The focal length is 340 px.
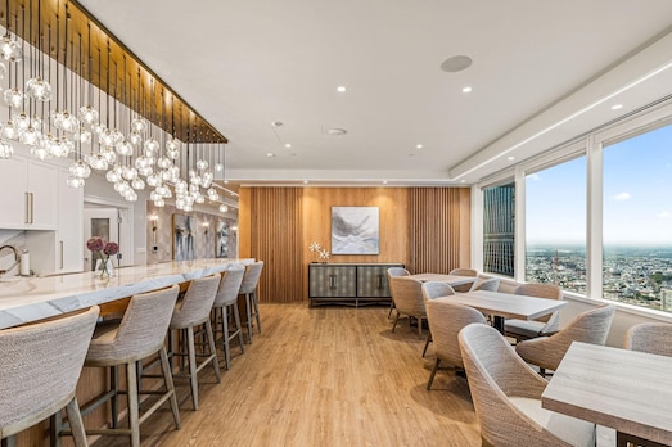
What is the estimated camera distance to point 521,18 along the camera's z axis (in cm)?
232

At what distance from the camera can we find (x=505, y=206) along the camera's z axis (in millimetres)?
6379

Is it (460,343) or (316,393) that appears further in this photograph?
(316,393)

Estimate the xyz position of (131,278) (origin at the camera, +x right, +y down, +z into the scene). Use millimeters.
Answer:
(-1552, 421, 2563)

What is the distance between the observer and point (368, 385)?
3090 millimetres

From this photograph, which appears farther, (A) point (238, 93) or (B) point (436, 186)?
(B) point (436, 186)

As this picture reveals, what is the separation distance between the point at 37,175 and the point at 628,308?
7231 mm

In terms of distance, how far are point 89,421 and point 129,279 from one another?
37.3 inches

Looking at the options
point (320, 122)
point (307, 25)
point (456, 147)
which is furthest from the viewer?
point (456, 147)

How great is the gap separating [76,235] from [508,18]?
5.97 m

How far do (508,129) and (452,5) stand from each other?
2.83m

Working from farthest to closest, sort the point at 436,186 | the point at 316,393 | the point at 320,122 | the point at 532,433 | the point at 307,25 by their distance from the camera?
the point at 436,186, the point at 320,122, the point at 316,393, the point at 307,25, the point at 532,433

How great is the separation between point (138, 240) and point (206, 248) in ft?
13.9

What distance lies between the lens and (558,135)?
4156 mm

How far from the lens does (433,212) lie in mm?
7475

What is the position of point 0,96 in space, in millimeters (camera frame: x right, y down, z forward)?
(-3474, -1299, 3604)

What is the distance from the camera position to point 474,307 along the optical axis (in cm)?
293

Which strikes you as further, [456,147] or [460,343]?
[456,147]

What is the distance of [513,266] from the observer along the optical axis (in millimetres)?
5974

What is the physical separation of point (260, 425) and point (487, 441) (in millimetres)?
1610

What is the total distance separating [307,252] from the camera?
7.47 metres

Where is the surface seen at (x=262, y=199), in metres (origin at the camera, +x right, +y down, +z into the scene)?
(-1.61, -0.50, 7.54)

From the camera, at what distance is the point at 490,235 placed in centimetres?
700
